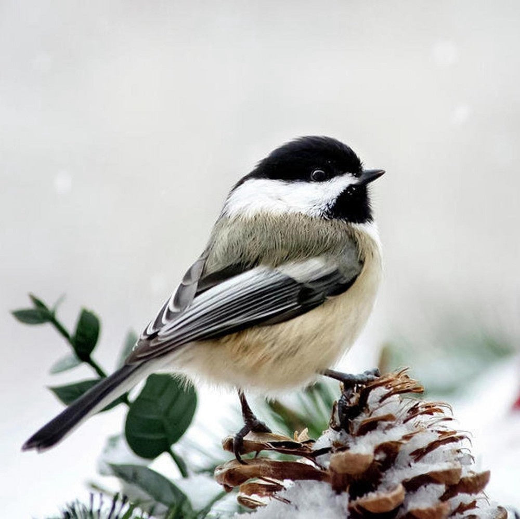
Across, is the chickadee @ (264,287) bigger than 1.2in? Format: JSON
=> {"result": true}
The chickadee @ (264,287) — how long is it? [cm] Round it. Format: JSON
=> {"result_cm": 12}
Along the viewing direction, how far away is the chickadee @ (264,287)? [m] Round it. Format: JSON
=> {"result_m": 0.36}
